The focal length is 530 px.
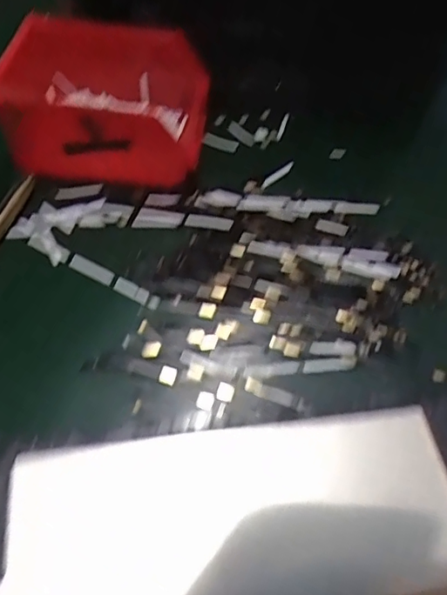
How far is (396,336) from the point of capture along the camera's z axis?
32.8cm

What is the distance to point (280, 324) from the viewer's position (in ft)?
1.086

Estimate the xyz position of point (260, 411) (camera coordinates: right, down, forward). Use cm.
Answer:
(2.0, 6.3, 29.9)

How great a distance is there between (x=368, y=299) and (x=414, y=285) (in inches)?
1.35

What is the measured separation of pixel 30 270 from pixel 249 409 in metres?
0.170

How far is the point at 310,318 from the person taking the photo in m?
0.334

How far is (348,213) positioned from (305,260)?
6.3 centimetres

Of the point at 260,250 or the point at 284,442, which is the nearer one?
the point at 284,442

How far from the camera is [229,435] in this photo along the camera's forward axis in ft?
0.571

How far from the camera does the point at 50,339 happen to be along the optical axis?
0.317 m

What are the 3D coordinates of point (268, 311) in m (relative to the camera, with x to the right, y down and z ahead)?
(0.028, 0.009, 0.335)

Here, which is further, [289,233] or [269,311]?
[289,233]

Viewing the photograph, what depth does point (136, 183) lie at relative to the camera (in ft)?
1.305

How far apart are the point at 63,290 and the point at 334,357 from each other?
175 mm

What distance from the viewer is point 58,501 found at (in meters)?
0.157

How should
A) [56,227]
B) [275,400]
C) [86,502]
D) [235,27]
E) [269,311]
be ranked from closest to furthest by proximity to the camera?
[86,502]
[275,400]
[269,311]
[56,227]
[235,27]

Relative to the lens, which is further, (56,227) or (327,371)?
(56,227)

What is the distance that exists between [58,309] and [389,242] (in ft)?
0.746

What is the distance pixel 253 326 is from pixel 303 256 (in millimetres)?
66

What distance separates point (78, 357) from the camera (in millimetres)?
310

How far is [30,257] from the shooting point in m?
0.357

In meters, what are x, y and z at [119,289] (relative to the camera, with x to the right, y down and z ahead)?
(-0.067, -0.005, 0.343)

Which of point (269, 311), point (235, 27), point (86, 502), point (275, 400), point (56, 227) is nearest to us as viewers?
point (86, 502)
